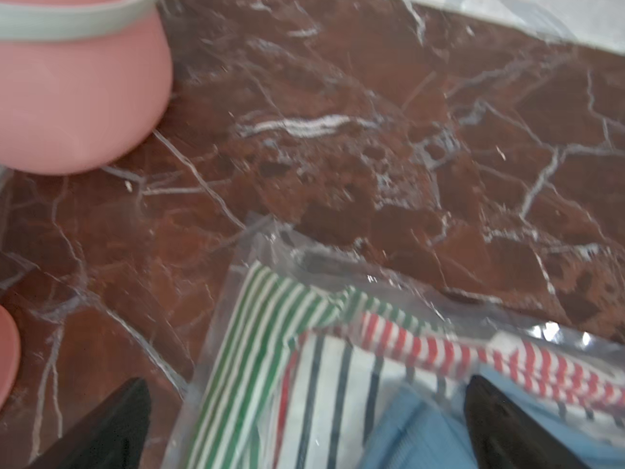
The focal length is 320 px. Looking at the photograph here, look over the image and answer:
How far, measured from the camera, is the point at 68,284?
23.5 cm

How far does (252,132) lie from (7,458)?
267 mm

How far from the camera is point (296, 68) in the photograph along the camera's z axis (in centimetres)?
30.9

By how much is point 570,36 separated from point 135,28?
0.42m

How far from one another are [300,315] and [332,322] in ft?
0.07

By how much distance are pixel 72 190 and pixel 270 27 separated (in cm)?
23.9

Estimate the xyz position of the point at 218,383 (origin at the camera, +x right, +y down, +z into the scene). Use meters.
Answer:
(-0.059, 0.086, 0.204)

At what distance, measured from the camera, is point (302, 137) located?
285 millimetres

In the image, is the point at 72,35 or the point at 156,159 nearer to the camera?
the point at 72,35

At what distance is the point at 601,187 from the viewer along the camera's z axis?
0.28 meters

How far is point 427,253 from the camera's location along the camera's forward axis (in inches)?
10.10

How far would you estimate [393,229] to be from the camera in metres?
0.26

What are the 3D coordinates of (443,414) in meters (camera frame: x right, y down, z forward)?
(0.069, 0.089, 0.180)

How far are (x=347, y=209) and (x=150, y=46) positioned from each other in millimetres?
185

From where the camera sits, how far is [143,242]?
0.25 m

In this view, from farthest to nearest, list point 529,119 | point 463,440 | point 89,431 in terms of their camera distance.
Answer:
1. point 529,119
2. point 463,440
3. point 89,431

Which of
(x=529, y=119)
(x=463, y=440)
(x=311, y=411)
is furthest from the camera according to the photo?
(x=529, y=119)

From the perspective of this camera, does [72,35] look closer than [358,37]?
Yes

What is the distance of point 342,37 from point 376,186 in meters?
0.16

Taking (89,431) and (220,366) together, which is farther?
(220,366)

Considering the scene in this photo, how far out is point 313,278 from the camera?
247 mm

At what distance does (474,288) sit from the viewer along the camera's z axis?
0.25 m

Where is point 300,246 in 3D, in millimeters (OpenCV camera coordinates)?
(-10, 8, 253)
